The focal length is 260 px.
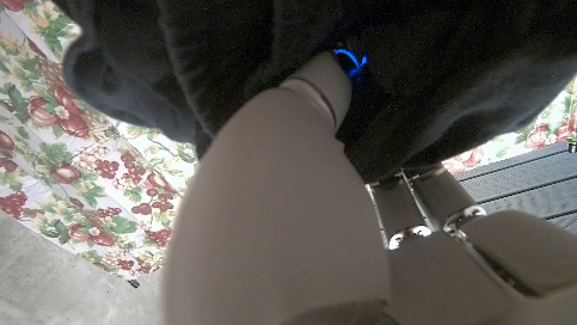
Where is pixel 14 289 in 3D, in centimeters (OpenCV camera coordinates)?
(-80.4, 35.0, 84.1)

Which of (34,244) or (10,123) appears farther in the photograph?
(34,244)

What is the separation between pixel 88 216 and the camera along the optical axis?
34.77 inches

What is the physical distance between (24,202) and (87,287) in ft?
1.14

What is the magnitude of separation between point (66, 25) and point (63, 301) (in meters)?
0.82

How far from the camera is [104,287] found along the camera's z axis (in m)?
1.05

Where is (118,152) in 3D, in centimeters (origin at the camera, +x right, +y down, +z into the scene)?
(-46.1, -2.3, 77.8)

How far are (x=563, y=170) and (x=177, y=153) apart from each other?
164.4 centimetres

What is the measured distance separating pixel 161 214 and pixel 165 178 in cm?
16.0

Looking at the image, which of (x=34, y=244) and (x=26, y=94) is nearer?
(x=26, y=94)

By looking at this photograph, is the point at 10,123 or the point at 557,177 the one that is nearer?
the point at 10,123

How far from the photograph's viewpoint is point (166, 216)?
89.2 centimetres

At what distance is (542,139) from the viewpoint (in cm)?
67.1

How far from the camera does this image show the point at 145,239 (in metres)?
0.94

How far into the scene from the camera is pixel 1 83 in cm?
69.5

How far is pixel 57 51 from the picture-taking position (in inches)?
24.88

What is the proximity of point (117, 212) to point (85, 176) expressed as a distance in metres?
0.13

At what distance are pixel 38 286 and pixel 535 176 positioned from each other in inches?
79.06

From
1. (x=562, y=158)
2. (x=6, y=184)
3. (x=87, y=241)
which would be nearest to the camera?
(x=6, y=184)

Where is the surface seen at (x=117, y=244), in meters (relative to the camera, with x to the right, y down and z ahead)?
(-0.580, 0.261, 0.950)

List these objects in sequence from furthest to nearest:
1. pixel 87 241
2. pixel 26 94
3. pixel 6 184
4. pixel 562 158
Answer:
pixel 562 158 > pixel 87 241 > pixel 6 184 > pixel 26 94

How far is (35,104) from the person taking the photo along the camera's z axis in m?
0.72

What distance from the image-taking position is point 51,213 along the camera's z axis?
879 millimetres
